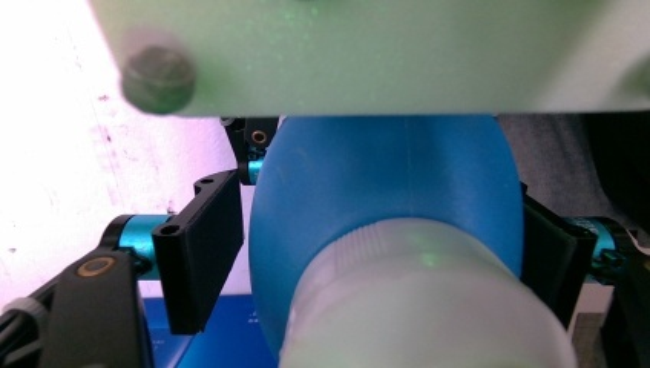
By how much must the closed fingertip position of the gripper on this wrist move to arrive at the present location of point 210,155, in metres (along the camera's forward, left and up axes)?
(0.155, 0.102, 0.030)

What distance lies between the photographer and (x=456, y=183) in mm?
62

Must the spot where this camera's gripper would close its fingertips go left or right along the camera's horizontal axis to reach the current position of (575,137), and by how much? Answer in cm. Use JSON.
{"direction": "right", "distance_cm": 23.6}

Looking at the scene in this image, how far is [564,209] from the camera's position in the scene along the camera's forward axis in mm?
346

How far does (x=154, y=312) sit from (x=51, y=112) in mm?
183

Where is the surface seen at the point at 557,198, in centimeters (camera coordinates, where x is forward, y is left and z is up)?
(34.2, -24.0, -1.5)

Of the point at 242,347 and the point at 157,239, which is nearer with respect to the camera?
the point at 157,239

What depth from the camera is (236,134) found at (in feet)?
0.39

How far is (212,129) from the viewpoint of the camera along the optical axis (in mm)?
262

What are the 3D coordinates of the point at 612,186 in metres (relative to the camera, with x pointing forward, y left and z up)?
(0.321, -0.279, -0.002)

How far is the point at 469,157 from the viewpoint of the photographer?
0.06 meters

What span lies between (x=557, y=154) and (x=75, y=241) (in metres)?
0.47

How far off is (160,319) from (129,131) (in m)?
0.16

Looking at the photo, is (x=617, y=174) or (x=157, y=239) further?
(x=617, y=174)

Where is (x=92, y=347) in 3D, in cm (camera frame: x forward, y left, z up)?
(4.5, 3.2, -2.2)

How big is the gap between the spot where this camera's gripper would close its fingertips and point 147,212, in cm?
23.7

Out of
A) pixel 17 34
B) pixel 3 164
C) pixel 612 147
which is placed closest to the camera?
pixel 17 34

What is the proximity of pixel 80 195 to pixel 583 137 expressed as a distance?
466 millimetres

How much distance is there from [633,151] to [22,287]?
0.56 meters

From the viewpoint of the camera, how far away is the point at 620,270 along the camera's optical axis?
0.07 m

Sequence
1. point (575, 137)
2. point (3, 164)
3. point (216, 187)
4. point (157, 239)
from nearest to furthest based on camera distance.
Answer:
point (157, 239)
point (216, 187)
point (3, 164)
point (575, 137)

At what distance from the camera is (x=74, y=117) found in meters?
0.26

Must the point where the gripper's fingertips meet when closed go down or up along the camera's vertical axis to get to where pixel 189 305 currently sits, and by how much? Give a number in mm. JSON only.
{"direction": "down", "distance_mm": 19}

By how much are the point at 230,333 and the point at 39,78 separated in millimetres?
245

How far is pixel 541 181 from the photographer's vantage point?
341 mm

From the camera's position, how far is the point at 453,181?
0.203ft

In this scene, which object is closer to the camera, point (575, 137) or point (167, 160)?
point (167, 160)
